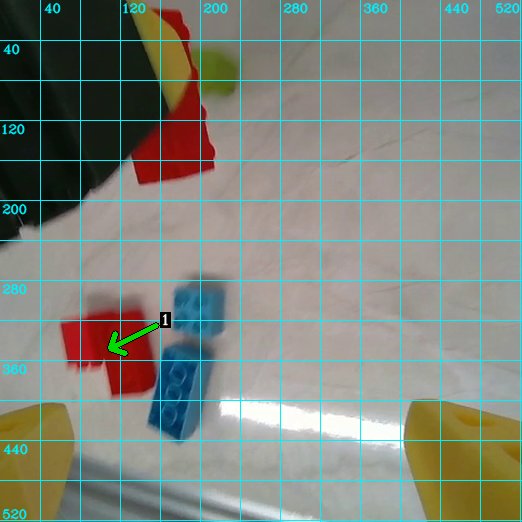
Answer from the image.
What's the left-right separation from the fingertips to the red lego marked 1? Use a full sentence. The off-center distance of the red lego marked 1 from the gripper centerline is 3.7in left.
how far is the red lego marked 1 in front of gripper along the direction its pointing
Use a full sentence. The forward distance from the fingertips along the approach axis to the red lego marked 1 is 7.9in.
